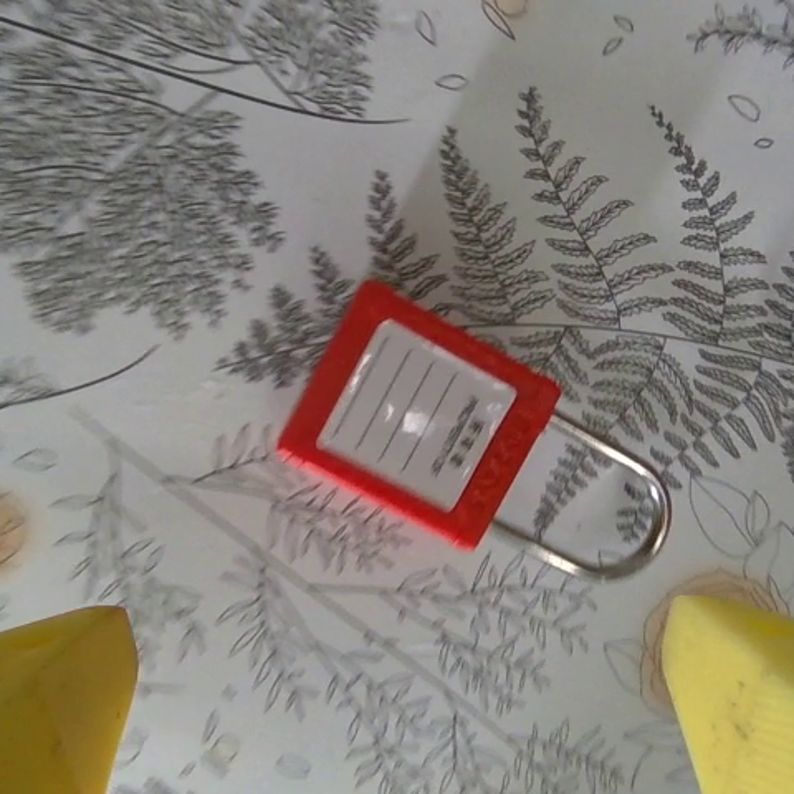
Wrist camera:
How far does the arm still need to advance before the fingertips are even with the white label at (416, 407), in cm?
4.2
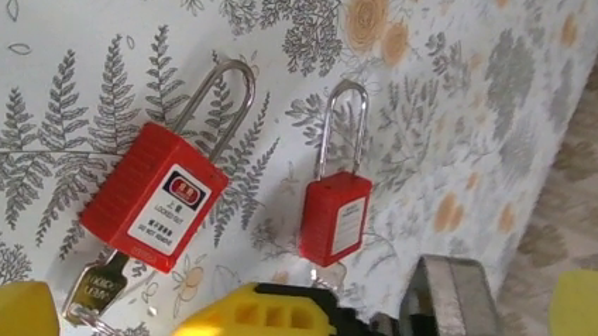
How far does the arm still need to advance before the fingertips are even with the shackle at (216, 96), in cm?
14.4
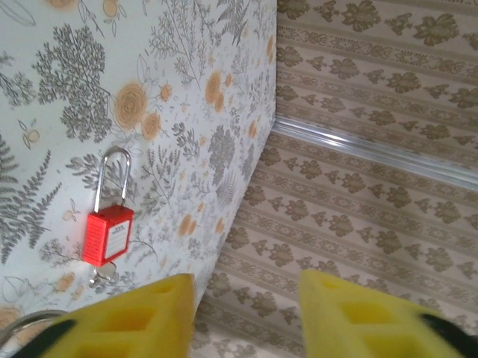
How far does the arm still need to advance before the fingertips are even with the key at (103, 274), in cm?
13.8
